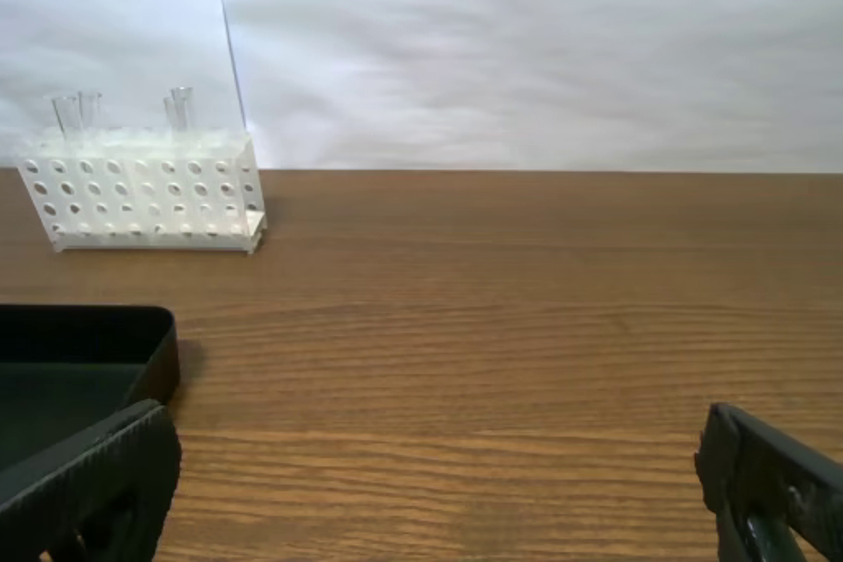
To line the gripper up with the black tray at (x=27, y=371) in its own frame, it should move 0.267 m left and 0.147 m down.
